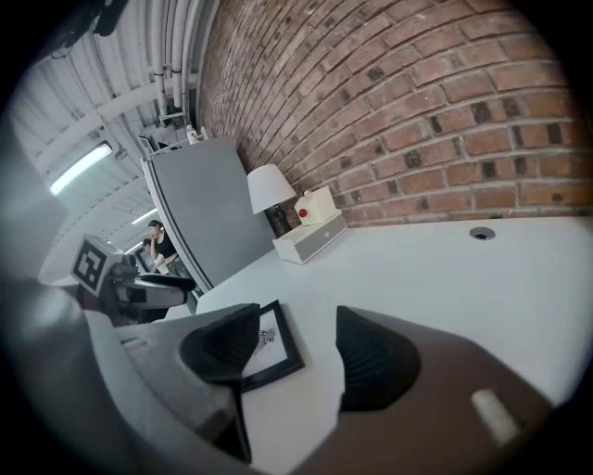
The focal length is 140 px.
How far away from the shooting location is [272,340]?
188 millimetres

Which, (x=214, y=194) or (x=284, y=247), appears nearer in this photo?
(x=284, y=247)

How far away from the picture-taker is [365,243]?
0.36 meters

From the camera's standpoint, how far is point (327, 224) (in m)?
0.46

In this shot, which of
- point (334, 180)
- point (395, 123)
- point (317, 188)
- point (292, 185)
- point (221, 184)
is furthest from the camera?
point (221, 184)

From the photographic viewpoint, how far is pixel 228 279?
564 millimetres

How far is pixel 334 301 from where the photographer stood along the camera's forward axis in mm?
228

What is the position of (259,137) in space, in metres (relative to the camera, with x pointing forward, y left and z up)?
(0.637, 0.201, 0.529)

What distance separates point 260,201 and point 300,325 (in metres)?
0.47

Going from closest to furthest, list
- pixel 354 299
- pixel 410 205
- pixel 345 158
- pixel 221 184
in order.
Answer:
1. pixel 354 299
2. pixel 410 205
3. pixel 345 158
4. pixel 221 184

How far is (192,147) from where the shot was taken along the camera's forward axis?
0.61 metres

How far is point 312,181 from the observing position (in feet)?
1.78

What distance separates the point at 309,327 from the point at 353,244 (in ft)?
0.88

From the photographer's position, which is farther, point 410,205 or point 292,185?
point 292,185

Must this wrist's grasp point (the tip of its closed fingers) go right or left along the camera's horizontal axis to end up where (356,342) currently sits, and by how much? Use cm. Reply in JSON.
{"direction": "right", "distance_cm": 4.2}

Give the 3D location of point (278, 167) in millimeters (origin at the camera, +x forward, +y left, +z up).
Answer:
(652, 97, 350)

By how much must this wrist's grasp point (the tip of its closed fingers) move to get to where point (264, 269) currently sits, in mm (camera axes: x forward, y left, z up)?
(391, 115, -64)

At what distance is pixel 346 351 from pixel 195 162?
0.95 metres

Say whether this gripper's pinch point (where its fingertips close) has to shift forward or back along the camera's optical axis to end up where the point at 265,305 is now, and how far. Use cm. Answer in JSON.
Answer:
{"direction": "forward", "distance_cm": 19.0}

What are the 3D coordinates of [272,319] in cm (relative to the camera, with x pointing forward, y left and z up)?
(23.2, 4.5, -14.9)

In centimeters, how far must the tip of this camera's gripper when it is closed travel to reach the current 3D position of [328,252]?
31.8

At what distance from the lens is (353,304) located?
0.662ft

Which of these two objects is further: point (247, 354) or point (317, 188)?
point (317, 188)

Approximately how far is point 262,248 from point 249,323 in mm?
798

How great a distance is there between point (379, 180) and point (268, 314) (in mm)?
437

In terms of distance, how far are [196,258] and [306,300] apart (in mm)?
669

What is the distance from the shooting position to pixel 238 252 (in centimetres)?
76.8
